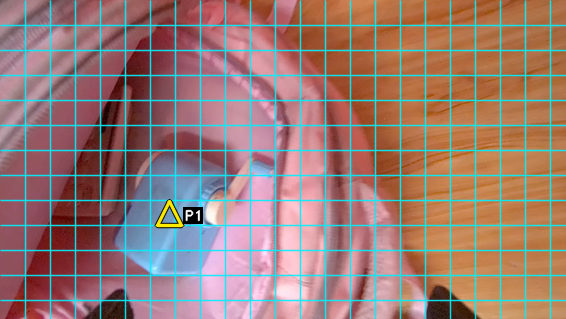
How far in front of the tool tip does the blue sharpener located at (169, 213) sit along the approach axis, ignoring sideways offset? 11.3 cm
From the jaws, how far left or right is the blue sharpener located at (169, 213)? 7.8 cm to the left
